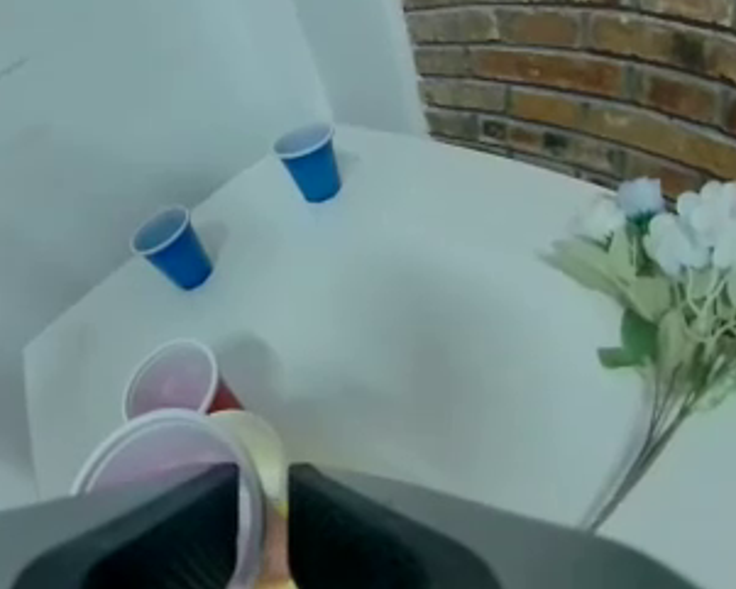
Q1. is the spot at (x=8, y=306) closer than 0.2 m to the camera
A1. no

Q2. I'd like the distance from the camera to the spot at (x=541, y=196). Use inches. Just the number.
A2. 14.3

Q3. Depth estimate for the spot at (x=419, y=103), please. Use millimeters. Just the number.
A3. 683

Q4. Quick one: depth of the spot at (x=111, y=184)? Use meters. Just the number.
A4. 0.469

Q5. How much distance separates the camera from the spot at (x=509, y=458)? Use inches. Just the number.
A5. 8.9

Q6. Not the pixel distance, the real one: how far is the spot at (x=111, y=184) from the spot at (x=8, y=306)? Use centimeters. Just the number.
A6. 27.2

